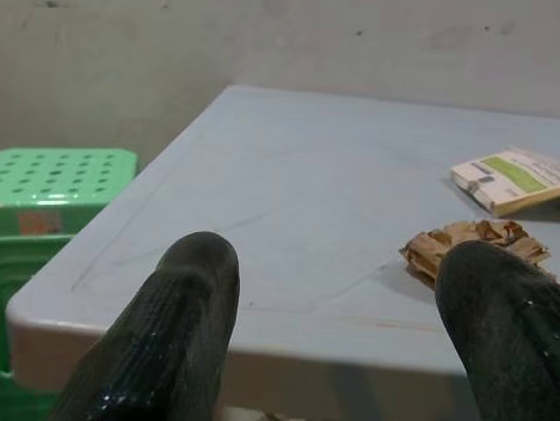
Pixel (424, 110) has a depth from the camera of 0.88 m.
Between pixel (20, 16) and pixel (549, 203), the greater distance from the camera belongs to pixel (20, 16).
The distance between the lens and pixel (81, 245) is 0.32 m.
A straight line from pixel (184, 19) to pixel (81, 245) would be 0.69 m long.
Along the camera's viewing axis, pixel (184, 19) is 0.90 m out.
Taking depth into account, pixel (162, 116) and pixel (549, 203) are 0.72 m apart.
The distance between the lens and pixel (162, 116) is 0.96 m.
